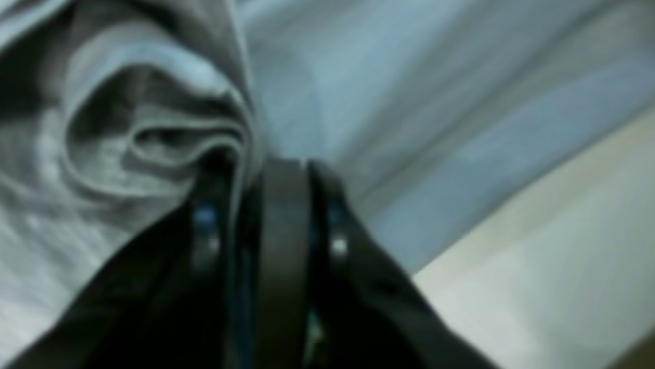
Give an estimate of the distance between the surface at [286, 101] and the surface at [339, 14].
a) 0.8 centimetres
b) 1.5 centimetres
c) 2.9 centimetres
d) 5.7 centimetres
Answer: c) 2.9 centimetres
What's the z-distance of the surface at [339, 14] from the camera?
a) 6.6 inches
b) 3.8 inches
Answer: a) 6.6 inches
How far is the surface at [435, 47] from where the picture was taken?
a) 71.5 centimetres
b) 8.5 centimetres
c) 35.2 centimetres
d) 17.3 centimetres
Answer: d) 17.3 centimetres
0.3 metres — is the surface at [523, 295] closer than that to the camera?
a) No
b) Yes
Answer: b) Yes
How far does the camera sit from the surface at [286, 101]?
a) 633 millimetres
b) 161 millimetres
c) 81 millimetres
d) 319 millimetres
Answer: b) 161 millimetres
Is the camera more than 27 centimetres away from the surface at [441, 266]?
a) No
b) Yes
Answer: a) No
